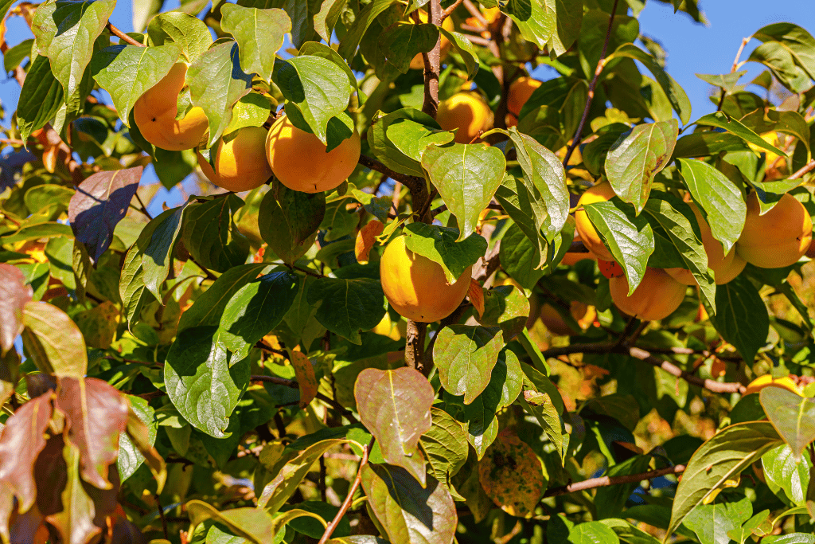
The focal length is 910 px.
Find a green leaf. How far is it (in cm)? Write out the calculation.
Position in the image: (684, 240)
Endpoints: (660, 193), (715, 312)
Span in pixels = sqrt((715 - 660)^2 + (312 - 193)^2) = 131 px
Physical span: about 10.5 cm
Distance from the camera = focal length * physical span / span in pixels = 910 * 10.5 / 131 = 72.9 cm
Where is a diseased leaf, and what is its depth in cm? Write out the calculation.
Position in the image: (396, 413)
Endpoints: (382, 370), (423, 485)
Span in pixels = sqrt((423 - 382)^2 + (485 - 370)^2) = 122 px
Physical span: about 7.9 cm
Distance from the camera = focal length * physical span / span in pixels = 910 * 7.9 / 122 = 58.9 cm
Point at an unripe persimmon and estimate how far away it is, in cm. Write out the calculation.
Position in the image: (309, 158)
Endpoints: (266, 146), (352, 170)
Span in pixels = sqrt((352 - 266)^2 + (170 - 146)^2) = 89 px
Physical span: about 6.5 cm
Distance from the camera = focal length * physical span / span in pixels = 910 * 6.5 / 89 = 66.5 cm
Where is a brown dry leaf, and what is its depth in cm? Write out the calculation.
Position in the image: (512, 475)
Endpoints: (499, 433), (525, 517)
Span in pixels = sqrt((525 - 499)^2 + (517 - 433)^2) = 88 px
Physical span: about 8.0 cm
Distance from the camera = focal length * physical span / span in pixels = 910 * 8.0 / 88 = 82.7 cm
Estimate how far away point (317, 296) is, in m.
0.763
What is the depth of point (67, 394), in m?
0.470
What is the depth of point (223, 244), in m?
0.814
